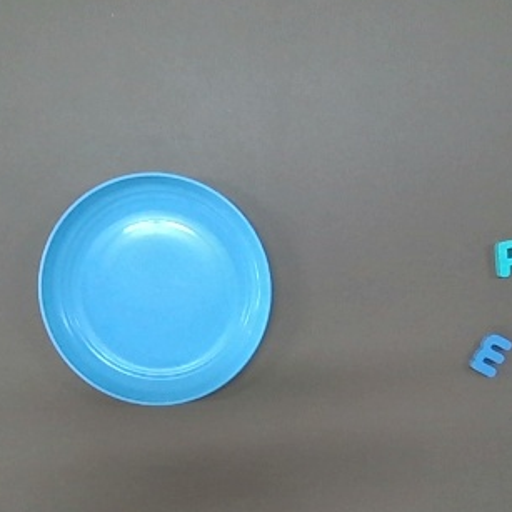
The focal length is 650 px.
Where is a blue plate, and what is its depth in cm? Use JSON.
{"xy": [155, 284], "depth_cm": 56.7}
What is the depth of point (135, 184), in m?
0.54
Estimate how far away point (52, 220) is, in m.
0.56
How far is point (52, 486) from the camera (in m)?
0.61
